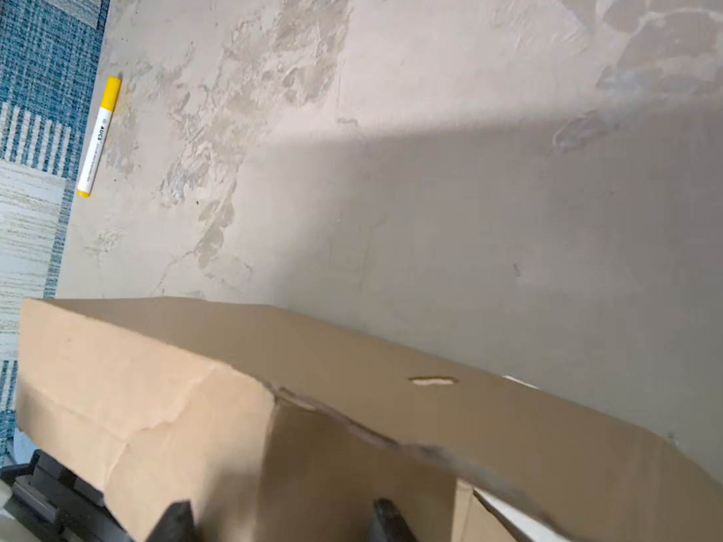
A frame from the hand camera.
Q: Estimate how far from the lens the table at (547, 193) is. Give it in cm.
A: Its depth is about 22.4 centimeters.
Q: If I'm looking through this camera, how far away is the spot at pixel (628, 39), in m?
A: It's 0.216 meters away.
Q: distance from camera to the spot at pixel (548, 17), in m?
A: 0.235 meters, roughly.
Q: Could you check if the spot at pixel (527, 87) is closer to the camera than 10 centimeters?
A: nope
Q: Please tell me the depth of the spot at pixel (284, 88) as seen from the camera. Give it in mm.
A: It's about 334 millimeters away.
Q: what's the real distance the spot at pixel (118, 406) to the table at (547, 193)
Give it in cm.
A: It's about 19.9 centimeters.
